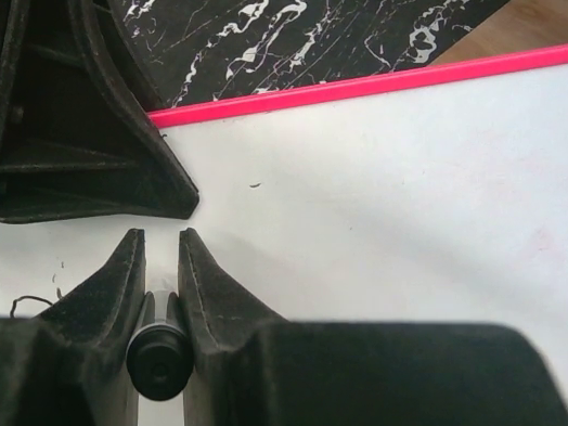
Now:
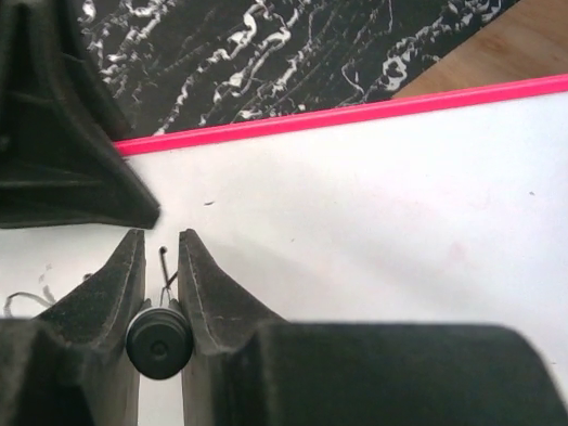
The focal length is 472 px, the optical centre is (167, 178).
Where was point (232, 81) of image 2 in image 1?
[245, 57]
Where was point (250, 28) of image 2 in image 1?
[263, 0]
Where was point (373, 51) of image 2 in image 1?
[398, 22]
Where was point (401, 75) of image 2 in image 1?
[430, 46]
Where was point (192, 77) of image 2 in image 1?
[201, 53]
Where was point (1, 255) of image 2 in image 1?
[8, 251]
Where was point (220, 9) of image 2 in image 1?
out of view
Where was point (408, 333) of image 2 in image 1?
on the gripper
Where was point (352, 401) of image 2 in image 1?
on the gripper
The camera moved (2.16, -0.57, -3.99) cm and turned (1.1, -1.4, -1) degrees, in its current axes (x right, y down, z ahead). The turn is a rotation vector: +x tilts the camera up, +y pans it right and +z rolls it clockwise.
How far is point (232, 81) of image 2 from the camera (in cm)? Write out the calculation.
In image 1: (245, 57)
Lens distortion: small
With the camera's turn undone = (245, 57) rotated by (-1.1, 1.4, 1) degrees = (259, 68)
Parallax in x = 259 − 232 = 27 px
Pixels from centre = 259 − 167 = 92 px
Depth = (focal length × move right − pixels from centre × move ahead) / parallax = (472 × 2.16 − 92 × (-3.99)) / 27 = (1019.52 − (-367.08)) / 27 = 1386.6 / 27 = 51.4 cm
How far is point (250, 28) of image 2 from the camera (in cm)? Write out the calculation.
In image 1: (263, 0)
Lens distortion: small
With the camera's turn undone = (263, 0) rotated by (-1.1, 1.4, 1) degrees = (277, 11)
Parallax in x = 277 − 250 = 27 px
Pixels from centre = 277 − 167 = 110 px
Depth = (focal length × move right − pixels from centre × move ahead) / parallax = (472 × 2.16 − 110 × (-3.99)) / 27 = (1019.52 − (-438.9)) / 27 = 1458.42 / 27 = 54.0 cm
